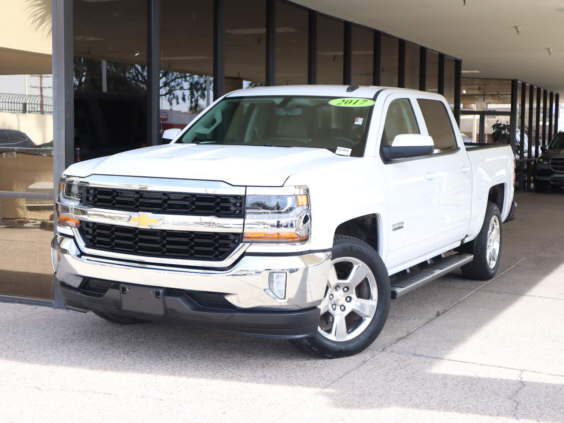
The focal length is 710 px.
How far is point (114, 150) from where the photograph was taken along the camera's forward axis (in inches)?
302

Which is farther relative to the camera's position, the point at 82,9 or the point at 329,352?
the point at 82,9

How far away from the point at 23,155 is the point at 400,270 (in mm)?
3674

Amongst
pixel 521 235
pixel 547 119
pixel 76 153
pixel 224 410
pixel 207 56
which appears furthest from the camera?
pixel 547 119

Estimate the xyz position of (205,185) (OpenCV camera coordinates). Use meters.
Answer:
(-0.47, -0.16, 4.36)

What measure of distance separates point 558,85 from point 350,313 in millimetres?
23818

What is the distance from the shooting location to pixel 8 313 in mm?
6324

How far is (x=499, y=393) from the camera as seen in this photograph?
14.1 feet

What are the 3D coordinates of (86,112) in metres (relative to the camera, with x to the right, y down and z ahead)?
(-2.00, -1.01, 7.26)

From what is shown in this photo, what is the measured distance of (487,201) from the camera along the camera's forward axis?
7406 mm

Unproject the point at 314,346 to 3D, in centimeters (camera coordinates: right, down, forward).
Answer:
(22, 91, 477)

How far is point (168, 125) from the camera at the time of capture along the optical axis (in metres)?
8.27

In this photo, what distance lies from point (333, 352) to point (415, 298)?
2277 mm

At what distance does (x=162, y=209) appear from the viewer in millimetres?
4469

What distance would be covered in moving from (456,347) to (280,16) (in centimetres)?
676

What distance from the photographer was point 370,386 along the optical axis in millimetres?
4410

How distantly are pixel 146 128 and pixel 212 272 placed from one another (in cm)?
381

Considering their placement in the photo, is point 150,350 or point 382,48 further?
point 382,48

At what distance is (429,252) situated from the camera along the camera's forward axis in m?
6.17

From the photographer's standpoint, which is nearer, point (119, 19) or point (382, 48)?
point (119, 19)

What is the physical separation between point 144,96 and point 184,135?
1852mm

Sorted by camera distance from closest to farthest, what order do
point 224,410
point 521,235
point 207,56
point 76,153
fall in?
point 224,410 < point 76,153 < point 207,56 < point 521,235

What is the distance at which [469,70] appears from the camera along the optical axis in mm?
21109
